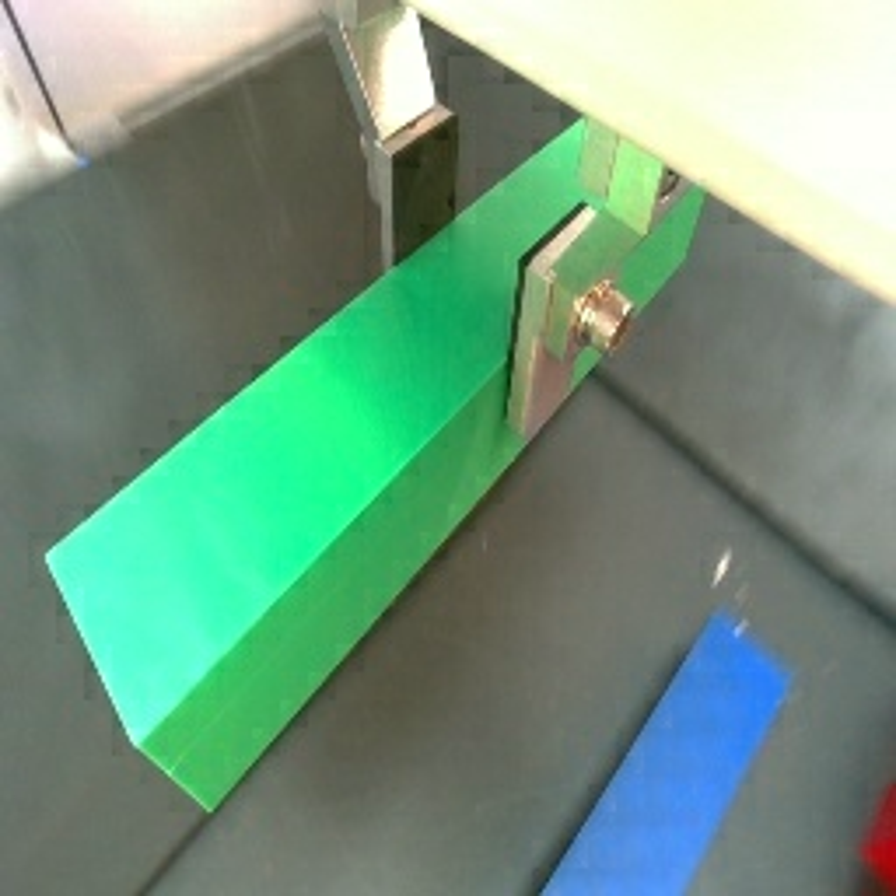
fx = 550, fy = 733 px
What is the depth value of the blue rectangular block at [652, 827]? 21.4 centimetres
